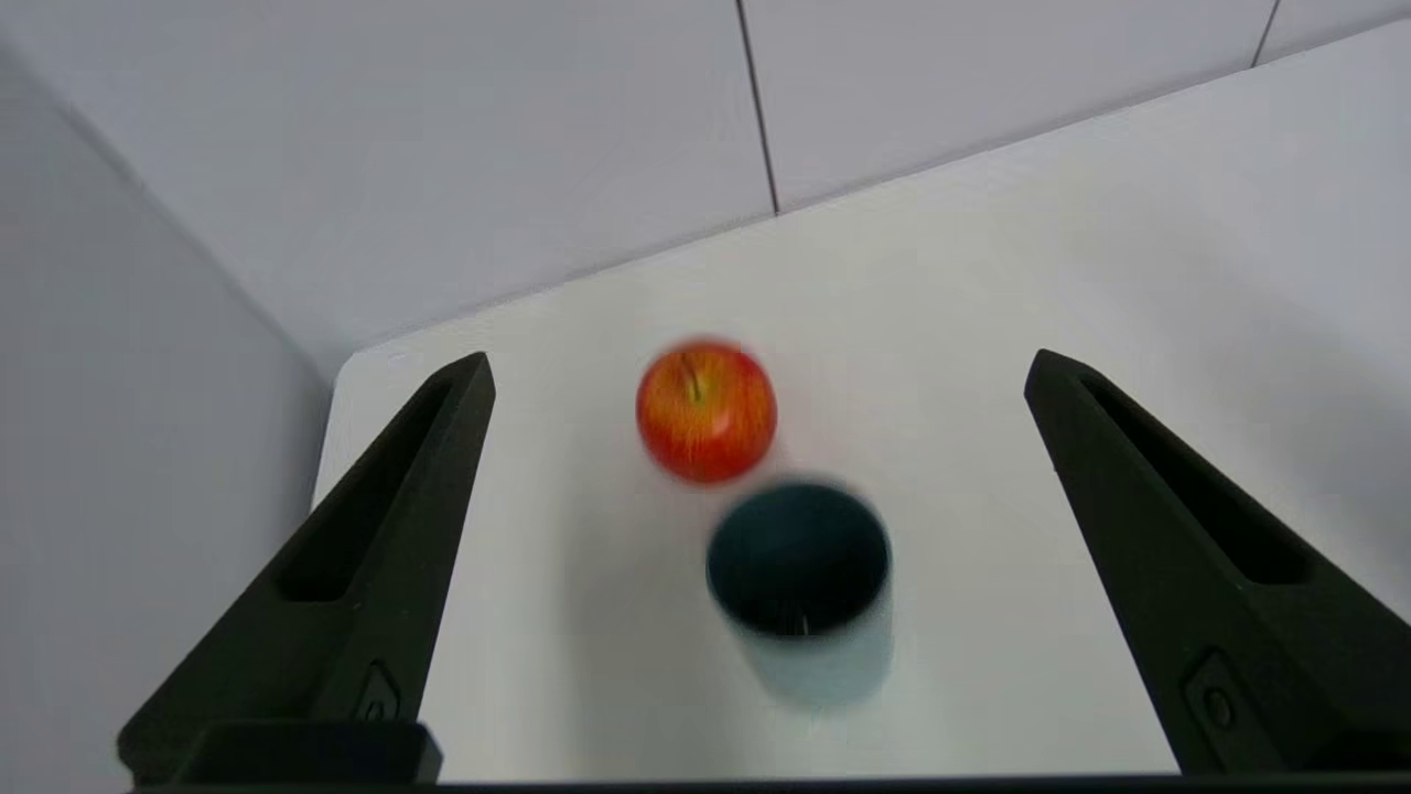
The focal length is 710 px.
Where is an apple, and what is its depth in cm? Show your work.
Pixel: (708, 417)
Opposite edges: (683, 344), (728, 478)
Size in the image = √((728 − 683)² + (478 − 344)²) = 141 px
True size ≈ 7.9 cm
Distance = focal length × true size ÷ size in the image = 710 × 7.9 ÷ 141 = 39.8 cm
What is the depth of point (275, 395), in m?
0.512
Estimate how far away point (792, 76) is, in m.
0.495
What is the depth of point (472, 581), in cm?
41.7
